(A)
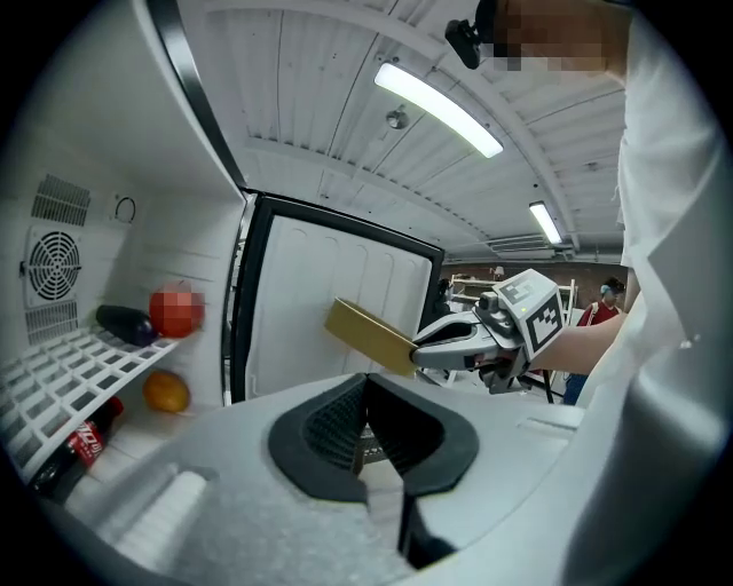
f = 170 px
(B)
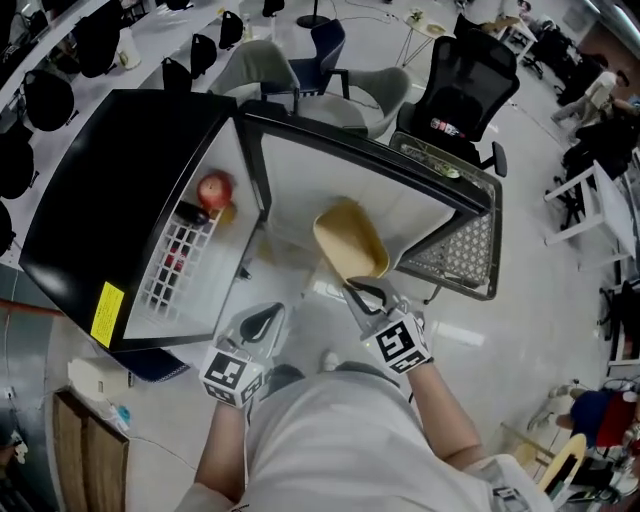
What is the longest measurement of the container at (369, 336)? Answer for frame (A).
Approximately 12.4 cm

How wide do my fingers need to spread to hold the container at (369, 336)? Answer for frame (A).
Approximately 4.9 cm

